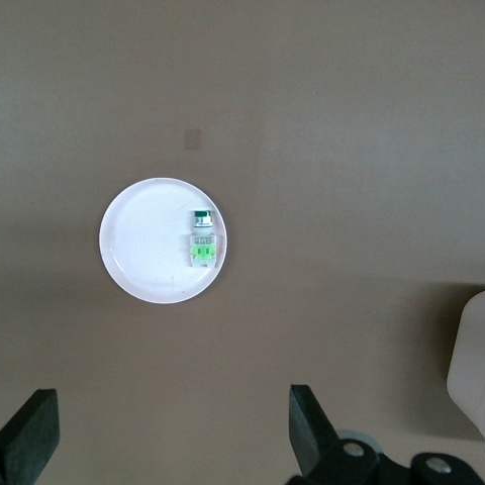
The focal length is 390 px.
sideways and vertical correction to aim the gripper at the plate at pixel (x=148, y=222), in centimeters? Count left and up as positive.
(+6.9, +6.1)
